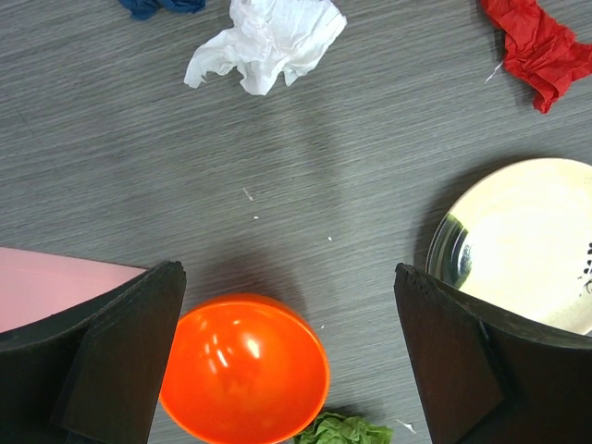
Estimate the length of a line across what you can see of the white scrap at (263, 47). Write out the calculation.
Real size ~ 7.7 cm
Edges: (199, 47), (328, 47)
Size in the image = 328 - 199 = 129 px
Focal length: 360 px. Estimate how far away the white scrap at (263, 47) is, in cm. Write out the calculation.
Distance from the camera = focal length * real size / size in the image = 360 * 7.7 / 129 = 21.5 cm
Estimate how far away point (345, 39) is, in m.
0.228
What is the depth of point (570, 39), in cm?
21.5
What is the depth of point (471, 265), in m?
0.269
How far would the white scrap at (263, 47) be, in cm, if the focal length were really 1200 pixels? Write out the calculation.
Distance from the camera = focal length * real size / size in the image = 1200 * 7.7 / 129 = 71.6 cm
